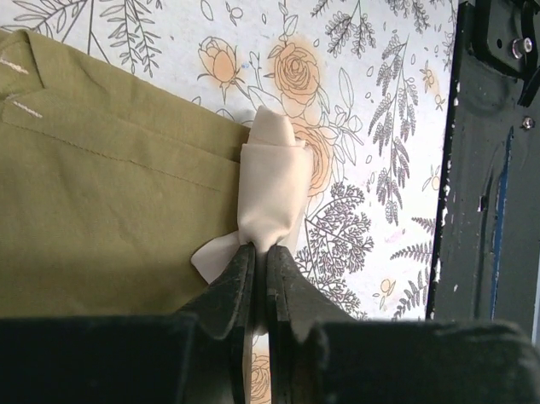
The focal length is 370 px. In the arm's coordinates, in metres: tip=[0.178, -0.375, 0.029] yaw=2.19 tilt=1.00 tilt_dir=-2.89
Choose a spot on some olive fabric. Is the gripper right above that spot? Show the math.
Olive fabric: at (74, 168)
Going straight down, the gripper lands at: (247, 251)
Gap right in the picture ≈ -0.070 m
Gap up in the picture ≈ 0.031 m
Picture right, in the arm's axes = (cos(yaw), sin(yaw)) = (cos(2.19), sin(2.19)) = (-0.580, 0.814)
Picture up, in the arm's axes = (-sin(yaw), cos(yaw)) = (-0.814, -0.580)
Move = gap right * picture right + gap up * picture up = -0.070 * (-0.580, 0.814) + 0.031 * (-0.814, -0.580) = (0.015, -0.075) m
Target = tip + move = (0.178, -0.375) + (0.015, -0.075) = (0.193, -0.450) m
Distance to move = sqrt(0.015^2 + (-0.075)^2) = 0.076 m
Lined up (within 0.02 m)? 0.076 >= 0.02, so no
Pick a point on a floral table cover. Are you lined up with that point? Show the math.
Floral table cover: at (340, 61)
Going straight down, the gripper lands at: (247, 251)
Gap right in the picture ≈ 0.051 m
Gap up in the picture ≈ 0.095 m
Picture right, in the arm's axes = (cos(yaw), sin(yaw)) = (cos(2.19), sin(2.19)) = (-0.580, 0.814)
Picture up, in the arm's axes = (-sin(yaw), cos(yaw)) = (-0.814, -0.580)
Move = gap right * picture right + gap up * picture up = 0.051 * (-0.580, 0.814) + 0.095 * (-0.814, -0.580) = (-0.107, -0.014) m
Target = tip + move = (0.178, -0.375) + (-0.107, -0.014) = (0.071, -0.389) m
Distance to move = sqrt((-0.107)^2 + (-0.014)^2) = 0.108 m
Lined up (within 0.02 m)? 0.108 >= 0.02, so no
